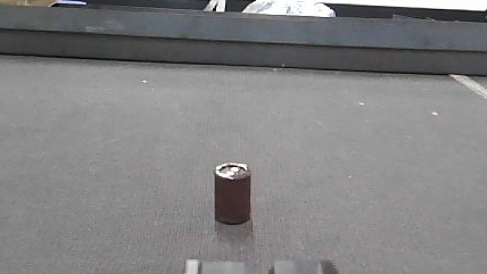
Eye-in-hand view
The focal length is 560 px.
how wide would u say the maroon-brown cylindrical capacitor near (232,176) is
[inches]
1.1 inches
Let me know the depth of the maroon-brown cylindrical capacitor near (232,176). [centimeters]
44.2 centimeters
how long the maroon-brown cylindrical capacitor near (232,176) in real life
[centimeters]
4.9 centimeters
